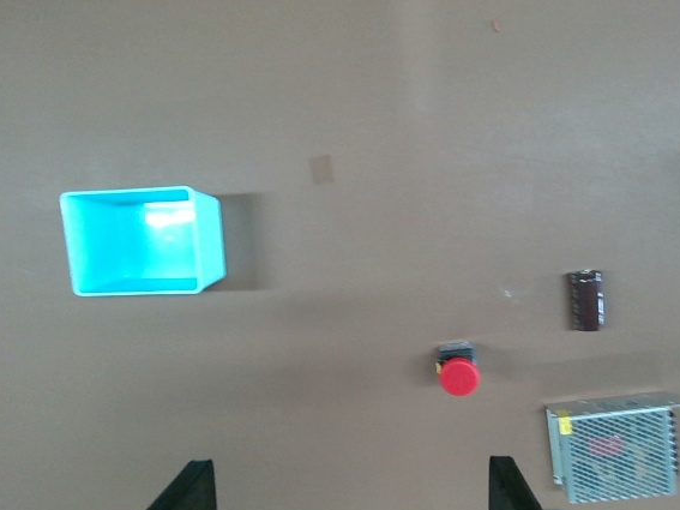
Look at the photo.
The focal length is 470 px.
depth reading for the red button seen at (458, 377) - 45 centimetres
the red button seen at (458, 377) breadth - 4 centimetres
